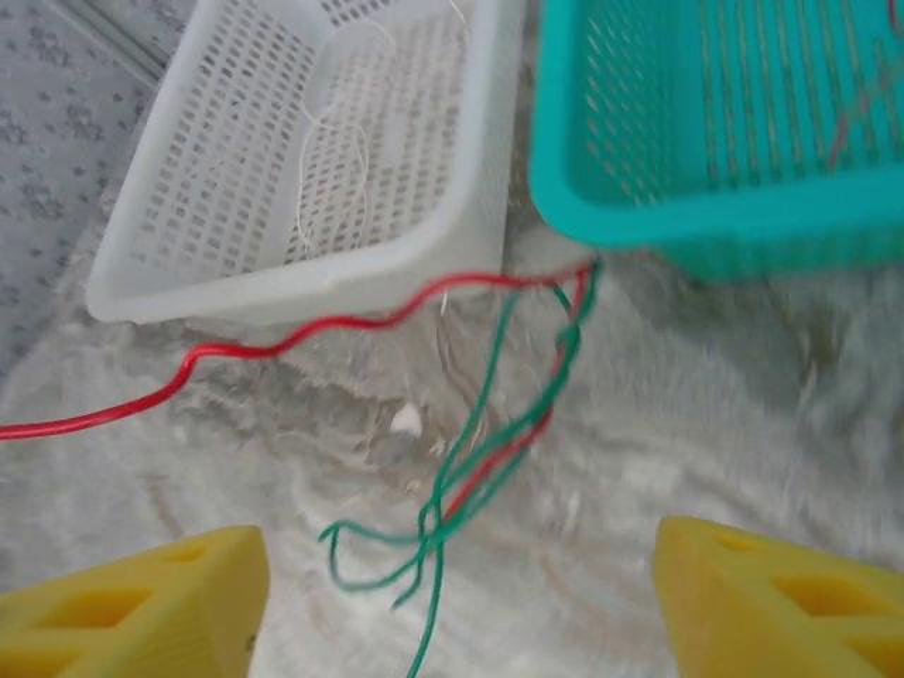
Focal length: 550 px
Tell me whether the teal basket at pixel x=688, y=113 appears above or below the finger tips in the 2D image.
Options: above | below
above
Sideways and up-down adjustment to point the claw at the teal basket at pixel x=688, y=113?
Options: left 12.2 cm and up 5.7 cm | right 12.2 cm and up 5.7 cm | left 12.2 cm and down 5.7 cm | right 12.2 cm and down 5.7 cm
right 12.2 cm and up 5.7 cm
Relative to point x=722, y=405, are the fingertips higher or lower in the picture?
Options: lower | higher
lower
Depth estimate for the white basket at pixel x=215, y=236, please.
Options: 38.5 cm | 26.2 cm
38.5 cm
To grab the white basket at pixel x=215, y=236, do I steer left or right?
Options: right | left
left
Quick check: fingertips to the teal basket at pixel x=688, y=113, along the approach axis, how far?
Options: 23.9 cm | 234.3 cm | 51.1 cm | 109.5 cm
23.9 cm
